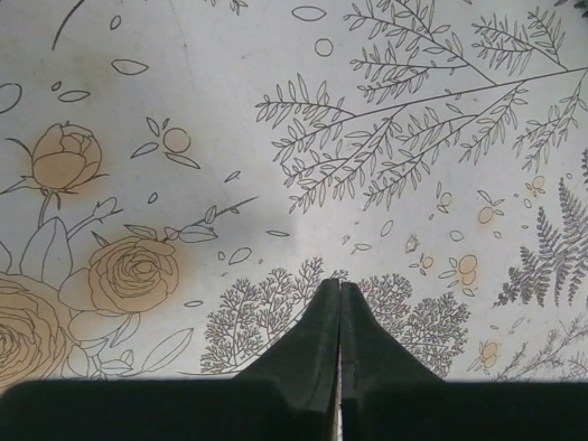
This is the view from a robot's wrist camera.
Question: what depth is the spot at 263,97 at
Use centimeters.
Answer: Maybe 15.4 centimeters.

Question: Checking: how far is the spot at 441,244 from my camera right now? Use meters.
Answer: 0.203 meters or so.

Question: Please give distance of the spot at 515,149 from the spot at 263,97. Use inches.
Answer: 4.7 inches

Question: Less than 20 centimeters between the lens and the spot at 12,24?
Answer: yes

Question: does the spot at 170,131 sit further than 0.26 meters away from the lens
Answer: no

